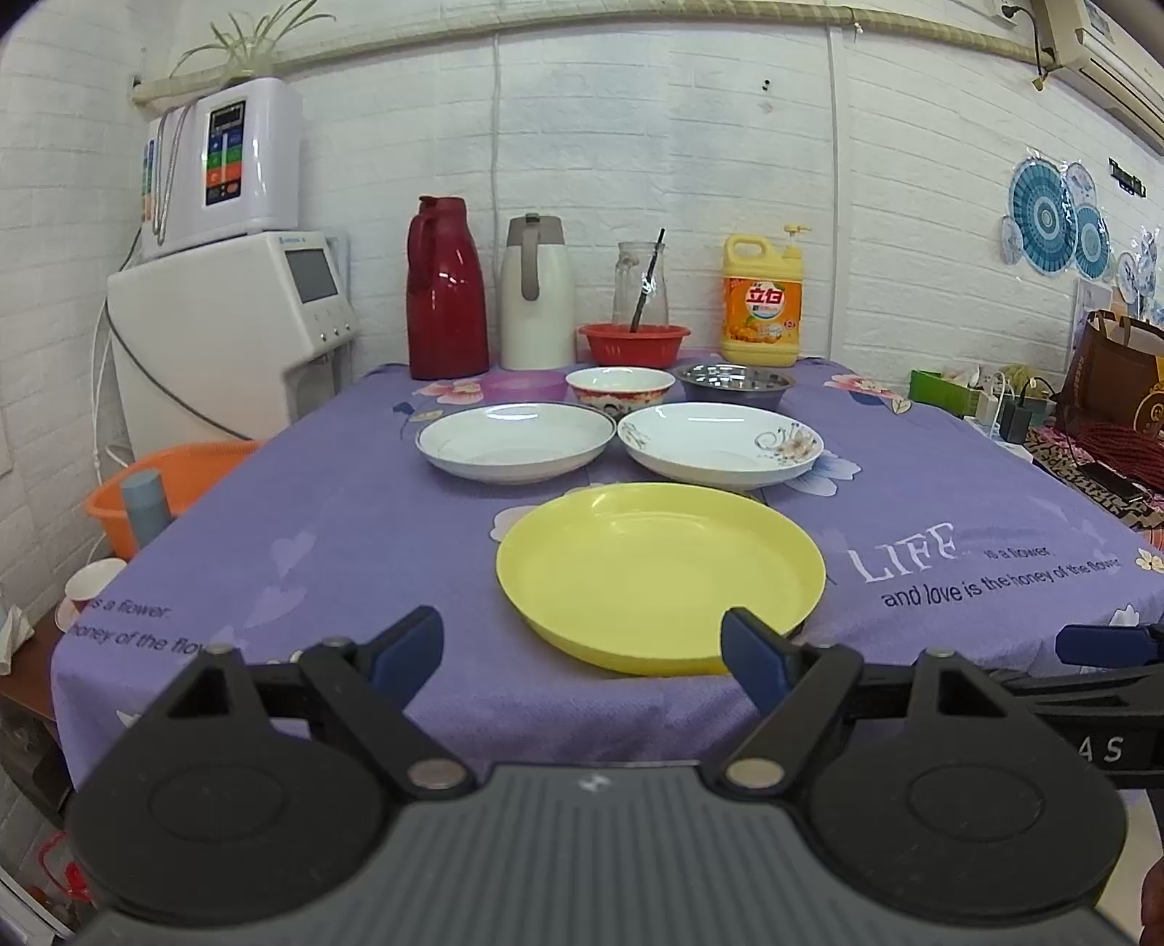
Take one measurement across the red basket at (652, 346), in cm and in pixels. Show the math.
Physical size ≈ 14.4 cm
Opposite edges: (589, 344), (679, 347)
Apparent size = √((679 − 589)² + (347 − 344)²) = 90 px
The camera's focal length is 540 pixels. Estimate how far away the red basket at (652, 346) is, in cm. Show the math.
Distance = focal length × physical size / apparent size = 540 × 14.4 / 90 = 86.4 cm
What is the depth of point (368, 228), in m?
0.874
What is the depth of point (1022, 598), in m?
0.260
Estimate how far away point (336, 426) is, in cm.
58.1
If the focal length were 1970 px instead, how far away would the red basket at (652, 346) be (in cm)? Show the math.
Distance = focal length × physical size / apparent size = 1970 × 14.4 / 90 = 315.2 cm
